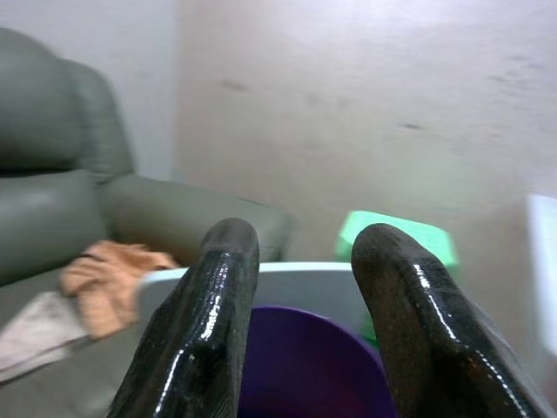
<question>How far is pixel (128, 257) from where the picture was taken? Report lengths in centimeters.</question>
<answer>about 88 cm</answer>
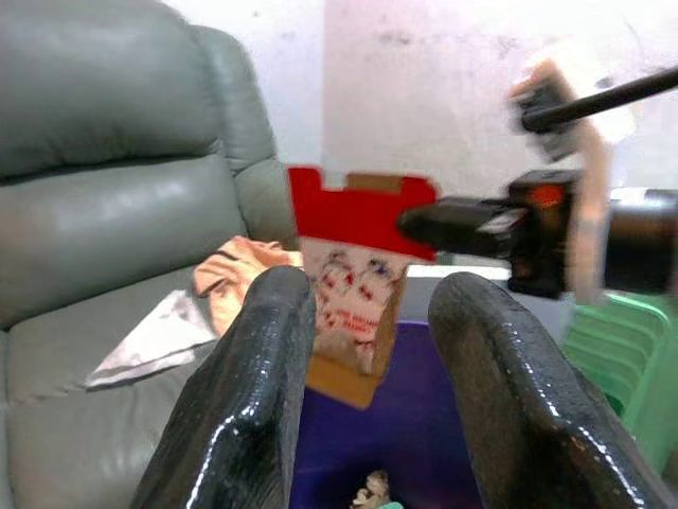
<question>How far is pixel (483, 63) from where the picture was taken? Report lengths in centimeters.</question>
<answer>about 105 cm</answer>
